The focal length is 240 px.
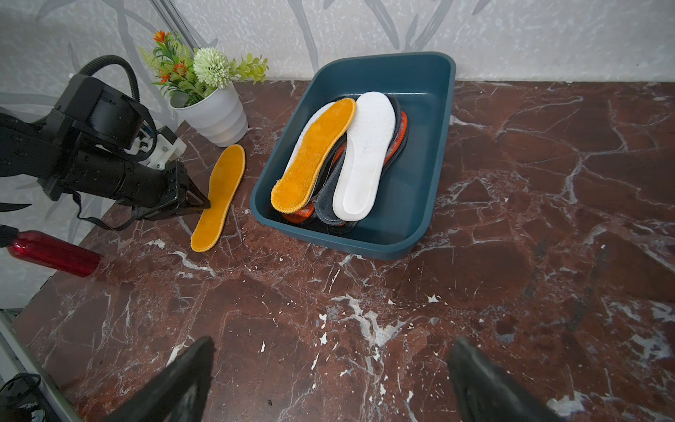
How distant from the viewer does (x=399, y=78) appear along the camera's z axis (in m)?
0.44

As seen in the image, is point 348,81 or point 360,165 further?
point 348,81

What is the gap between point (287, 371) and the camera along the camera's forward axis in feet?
0.95

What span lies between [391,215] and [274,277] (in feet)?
0.64

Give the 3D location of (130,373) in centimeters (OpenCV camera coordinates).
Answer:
(-28.7, 21.7, 34.2)

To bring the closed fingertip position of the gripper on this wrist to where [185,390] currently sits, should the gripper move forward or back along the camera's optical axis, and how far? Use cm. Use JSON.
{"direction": "back", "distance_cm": 1.8}

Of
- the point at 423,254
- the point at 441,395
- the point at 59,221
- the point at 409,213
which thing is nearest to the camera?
the point at 441,395

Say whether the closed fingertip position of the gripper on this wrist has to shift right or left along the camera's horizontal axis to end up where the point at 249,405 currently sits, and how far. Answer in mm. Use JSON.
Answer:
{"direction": "left", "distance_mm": 96}

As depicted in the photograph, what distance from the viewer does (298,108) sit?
425mm

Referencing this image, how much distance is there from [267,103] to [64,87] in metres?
0.42

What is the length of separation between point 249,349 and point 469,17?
598mm

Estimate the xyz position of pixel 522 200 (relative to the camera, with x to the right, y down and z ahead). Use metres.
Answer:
(0.257, -0.014, 0.316)

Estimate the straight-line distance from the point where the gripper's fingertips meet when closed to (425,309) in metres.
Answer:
0.23

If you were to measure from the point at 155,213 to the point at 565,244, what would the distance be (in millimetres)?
558

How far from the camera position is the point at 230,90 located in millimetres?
476

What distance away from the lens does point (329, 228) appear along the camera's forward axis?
0.36 meters

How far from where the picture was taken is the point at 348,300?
313mm

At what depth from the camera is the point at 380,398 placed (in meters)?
0.25

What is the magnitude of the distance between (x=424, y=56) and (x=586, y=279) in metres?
0.36

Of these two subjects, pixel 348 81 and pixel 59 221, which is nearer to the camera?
pixel 348 81

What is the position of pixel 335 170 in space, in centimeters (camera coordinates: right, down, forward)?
(1.0, -6.2, 37.6)

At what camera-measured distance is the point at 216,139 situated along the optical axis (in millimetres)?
519

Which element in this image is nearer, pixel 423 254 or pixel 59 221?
pixel 423 254

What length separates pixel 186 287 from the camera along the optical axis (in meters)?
0.39

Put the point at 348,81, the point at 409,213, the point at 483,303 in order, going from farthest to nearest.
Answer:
the point at 348,81
the point at 409,213
the point at 483,303

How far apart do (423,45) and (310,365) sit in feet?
1.81

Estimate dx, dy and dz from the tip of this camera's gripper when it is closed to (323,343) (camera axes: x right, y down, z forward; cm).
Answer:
(-0.8, 10.1, 20.0)
